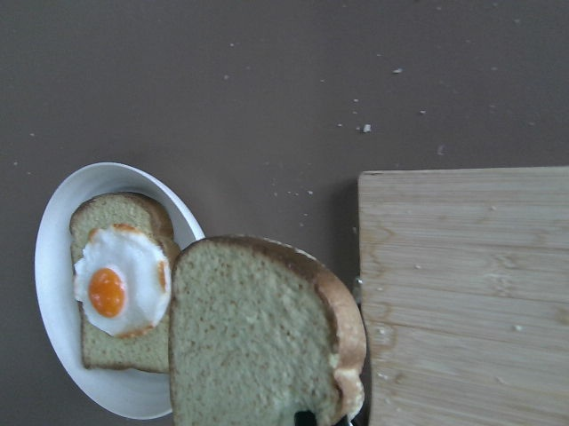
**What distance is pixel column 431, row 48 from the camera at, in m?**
I'd estimate 0.229 metres.

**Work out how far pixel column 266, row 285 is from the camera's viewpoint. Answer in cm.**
Close to 16.0 centimetres.

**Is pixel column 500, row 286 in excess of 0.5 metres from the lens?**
No.

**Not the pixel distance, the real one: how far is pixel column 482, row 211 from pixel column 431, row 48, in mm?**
I'd say 96 millimetres.

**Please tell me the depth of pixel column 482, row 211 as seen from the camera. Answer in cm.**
It's about 20.6 centimetres away.

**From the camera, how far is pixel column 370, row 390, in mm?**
Roughly 244 millimetres.

